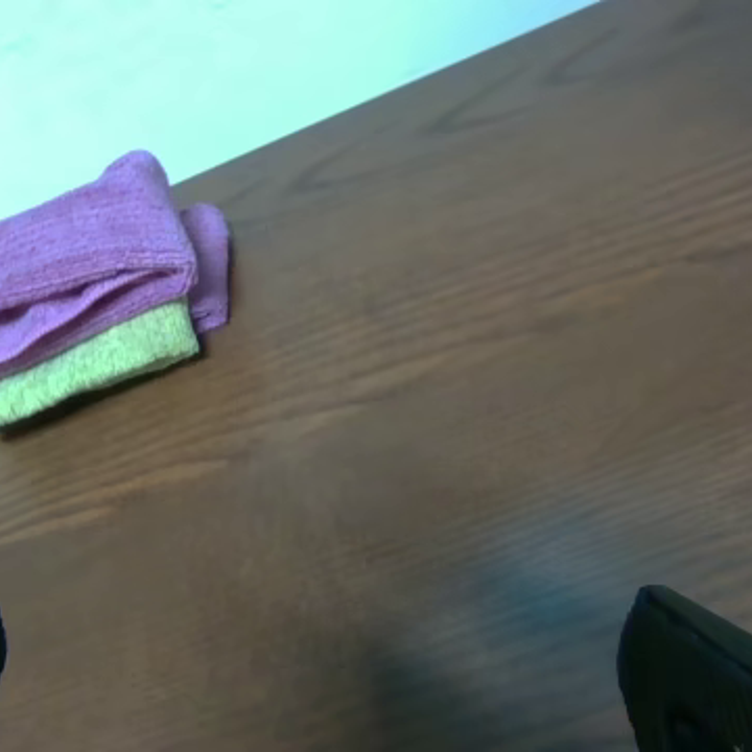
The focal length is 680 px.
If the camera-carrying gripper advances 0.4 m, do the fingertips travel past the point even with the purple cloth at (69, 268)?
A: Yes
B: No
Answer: A
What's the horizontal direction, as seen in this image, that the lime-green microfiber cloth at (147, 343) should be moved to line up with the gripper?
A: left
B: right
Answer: B
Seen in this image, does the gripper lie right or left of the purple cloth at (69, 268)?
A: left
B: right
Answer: B
